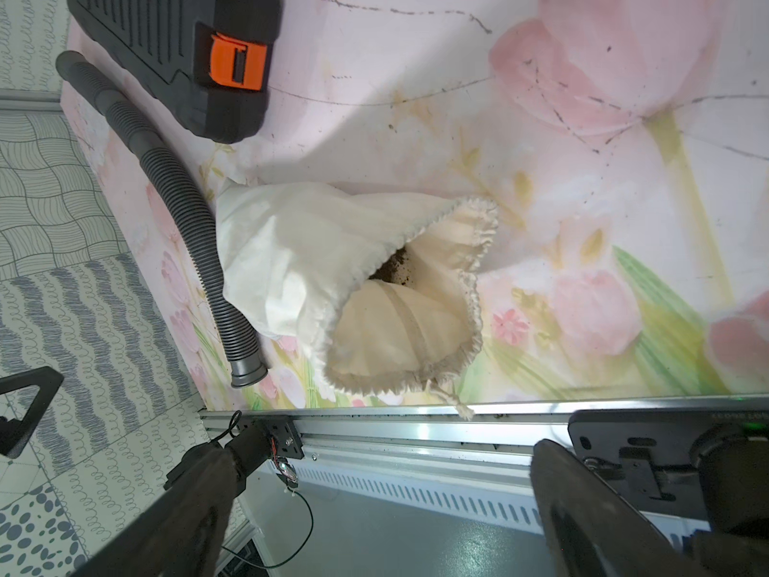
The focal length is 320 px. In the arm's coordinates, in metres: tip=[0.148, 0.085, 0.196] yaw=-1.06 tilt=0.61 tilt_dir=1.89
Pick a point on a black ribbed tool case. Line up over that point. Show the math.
Black ribbed tool case: pixel (180, 43)
Where the gripper would land: (527, 276)
Gap right in the picture ≈ -0.280 m
Gap up in the picture ≈ 0.161 m
Picture right, in the arm's axes = (cos(yaw), sin(yaw)) = (cos(-1.06), sin(-1.06)) = (0.489, -0.872)
Picture up, in the arm's axes = (-sin(yaw), cos(yaw)) = (0.872, 0.489)
Move = gap right × picture right + gap up × picture up = -0.280 × (0.489, -0.872) + 0.161 × (0.872, 0.489) = (0.003, 0.323) m
Target = tip + move = (0.148, 0.085) + (0.003, 0.323) = (0.151, 0.408) m
Distance to move = √(0.003² + 0.323²) = 0.323 m
Lined up before the move (within 0.02 m)? 0.323 ≥ 0.02, so no
